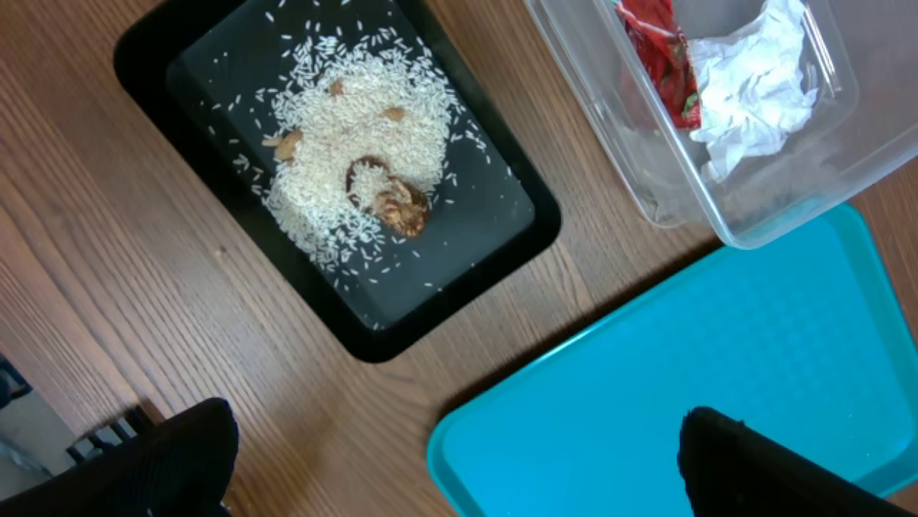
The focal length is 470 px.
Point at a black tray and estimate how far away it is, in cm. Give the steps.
Pixel: (198, 52)
Endpoints: (238, 222), (450, 43)
Size in the image = sqrt((450 - 238)**2 + (222 - 43)**2) = 277 px
Real size ~ 20.0 cm
Distance = focal length * real size / size in the image = 470 * 20.0 / 277 = 33.9 cm
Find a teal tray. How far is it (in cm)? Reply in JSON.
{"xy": [766, 338], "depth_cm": 40.6}
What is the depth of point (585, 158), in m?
0.361
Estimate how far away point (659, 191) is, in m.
0.365
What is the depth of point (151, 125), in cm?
32.9
